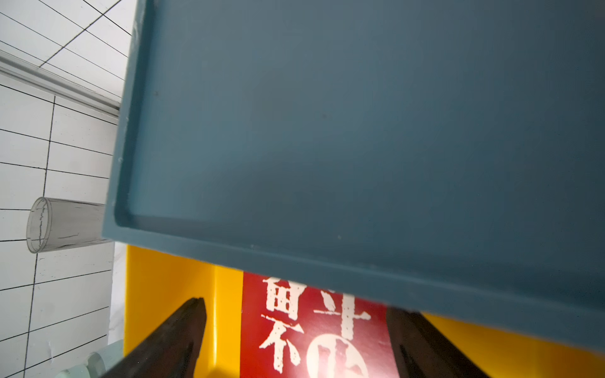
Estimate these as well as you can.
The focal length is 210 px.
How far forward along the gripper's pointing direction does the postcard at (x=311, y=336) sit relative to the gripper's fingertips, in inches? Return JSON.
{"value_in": 0.5}
